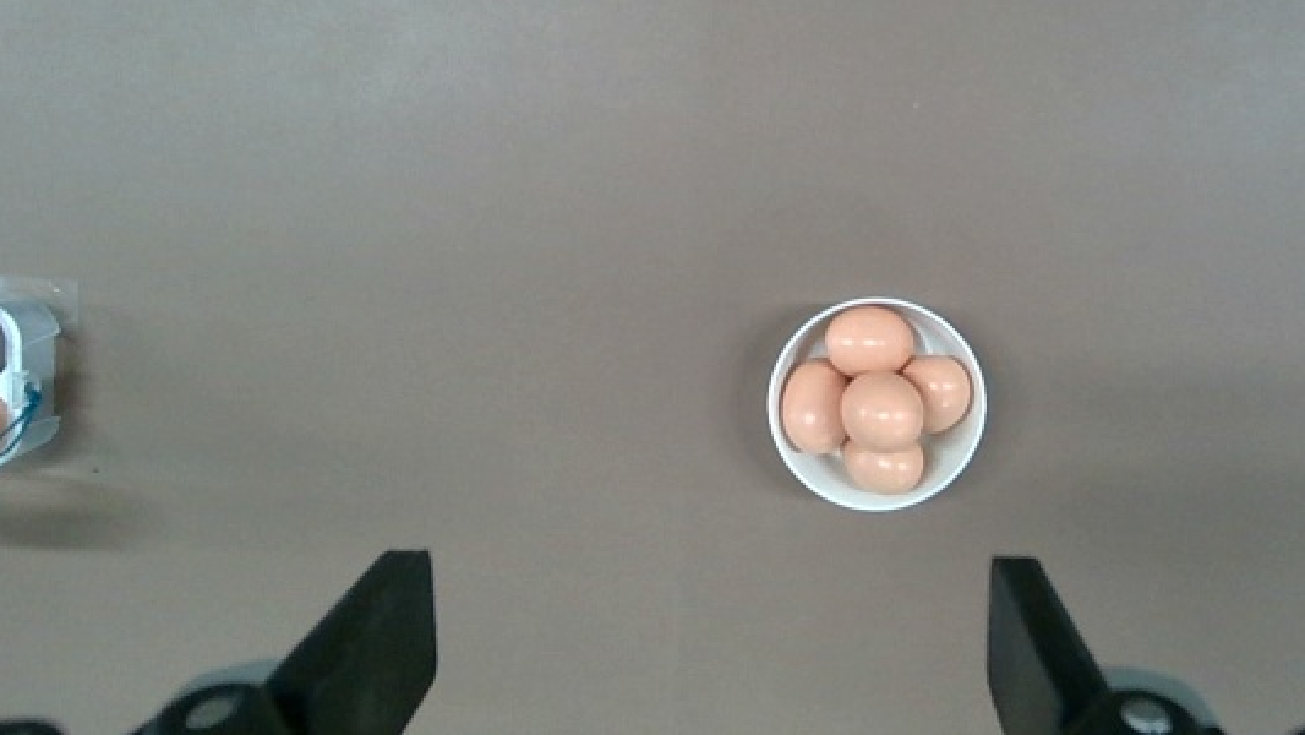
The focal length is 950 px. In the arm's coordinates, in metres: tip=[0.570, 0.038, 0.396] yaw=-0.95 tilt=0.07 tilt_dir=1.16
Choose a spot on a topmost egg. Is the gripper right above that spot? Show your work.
Topmost egg: pixel (882, 410)
Where the gripper would land: (782, 294)
Gap right in the picture ≈ 0.052 m
Gap up in the picture ≈ -0.051 m
Picture right, in the arm's axes = (cos(yaw), sin(yaw)) = (cos(-0.95), sin(-0.95)) = (0.582, -0.813)
Picture up, in the arm's axes = (-sin(yaw), cos(yaw)) = (0.813, 0.582)
Move = gap right · picture right + gap up · picture up = 0.052 · (0.582, -0.813) + (-0.051) · (0.813, 0.582) = (-0.011, -0.072) m
Target = tip + move = (0.570, 0.038) + (-0.011, -0.072) = (0.559, -0.034) m
Distance to move = √((-0.011)² + (-0.072)²) = 0.073 m
Lined up (within 0.02 m)? 0.073 ≥ 0.02, so no
